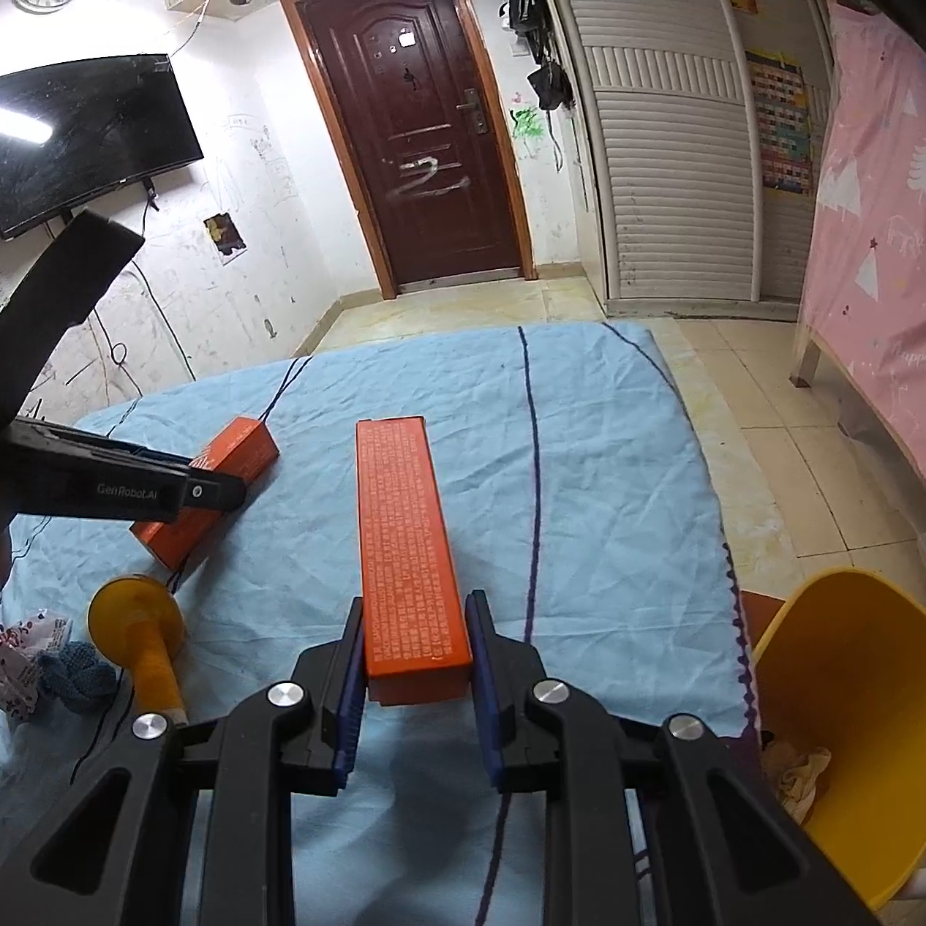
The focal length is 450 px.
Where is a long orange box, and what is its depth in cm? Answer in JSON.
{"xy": [404, 513], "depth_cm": 12.5}
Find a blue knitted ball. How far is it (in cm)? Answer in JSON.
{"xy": [78, 677], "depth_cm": 13.6}
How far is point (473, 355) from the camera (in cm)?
26.4
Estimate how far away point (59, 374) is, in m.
0.874
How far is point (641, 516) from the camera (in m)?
0.156
